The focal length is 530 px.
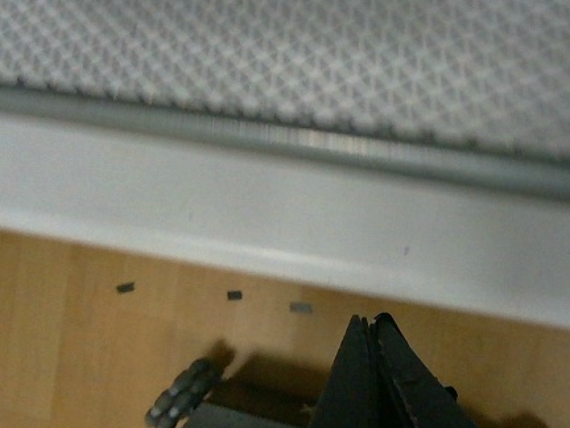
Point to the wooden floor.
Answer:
(15,349)

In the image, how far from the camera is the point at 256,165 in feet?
0.623

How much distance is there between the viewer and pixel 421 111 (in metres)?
0.172

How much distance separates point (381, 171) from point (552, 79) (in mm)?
60

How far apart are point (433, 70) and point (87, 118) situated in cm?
13.1

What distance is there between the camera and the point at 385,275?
180 mm

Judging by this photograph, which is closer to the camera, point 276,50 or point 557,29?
point 557,29

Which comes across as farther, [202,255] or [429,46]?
[202,255]

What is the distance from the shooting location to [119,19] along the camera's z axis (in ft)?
0.656

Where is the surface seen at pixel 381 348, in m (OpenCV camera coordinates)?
(0.016, 0.022, 0.088)

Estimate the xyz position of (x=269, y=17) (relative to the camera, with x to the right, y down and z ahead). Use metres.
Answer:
(-0.005, -0.069, 0.184)

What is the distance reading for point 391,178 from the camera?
177 mm

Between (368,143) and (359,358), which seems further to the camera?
(368,143)

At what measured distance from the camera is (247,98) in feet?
0.618

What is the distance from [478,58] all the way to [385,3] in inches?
1.41

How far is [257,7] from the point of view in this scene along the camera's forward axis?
0.185 m

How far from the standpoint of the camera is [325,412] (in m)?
0.074

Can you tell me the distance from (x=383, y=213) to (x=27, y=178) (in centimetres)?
14.4
